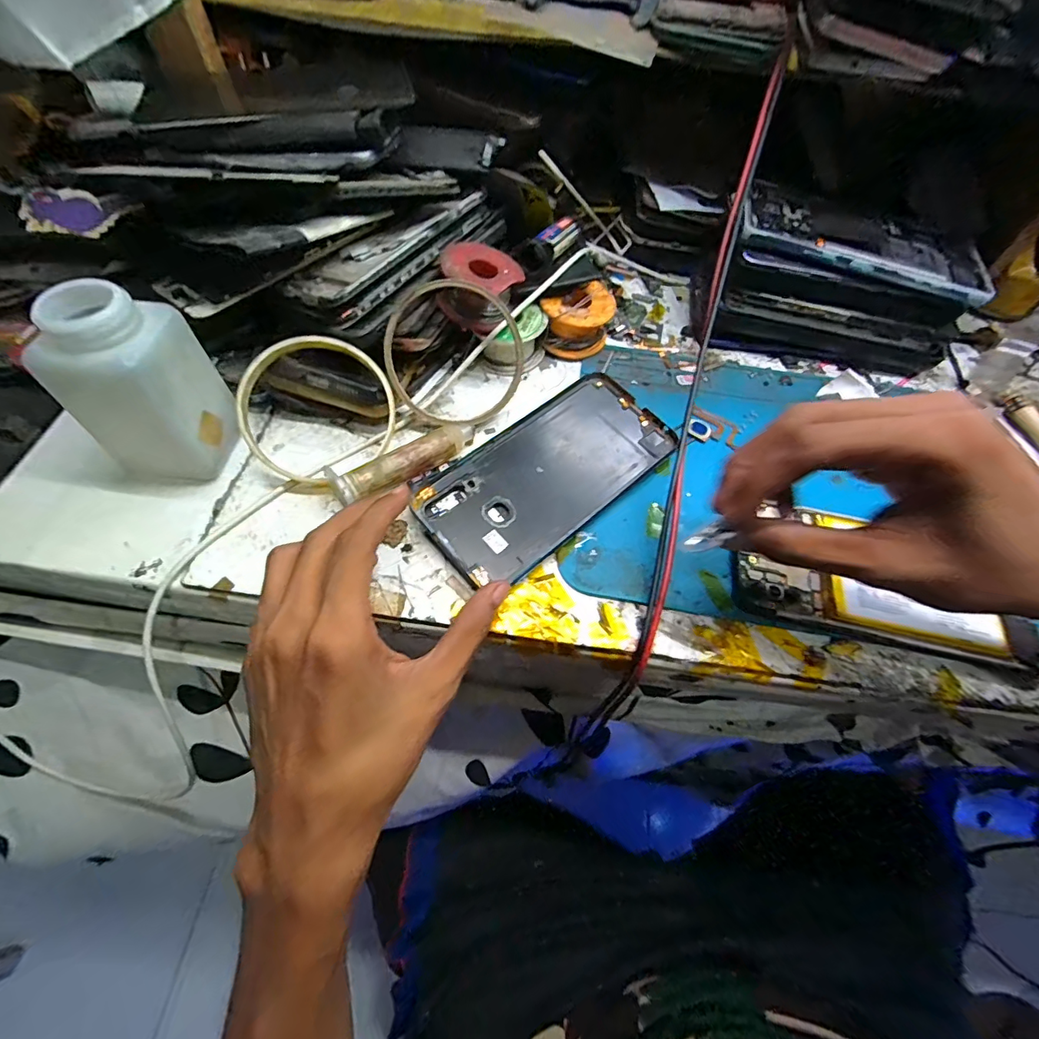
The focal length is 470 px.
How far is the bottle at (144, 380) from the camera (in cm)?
24.1
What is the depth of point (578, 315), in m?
0.32
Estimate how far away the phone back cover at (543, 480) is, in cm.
28.0
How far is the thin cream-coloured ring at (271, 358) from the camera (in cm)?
26.9
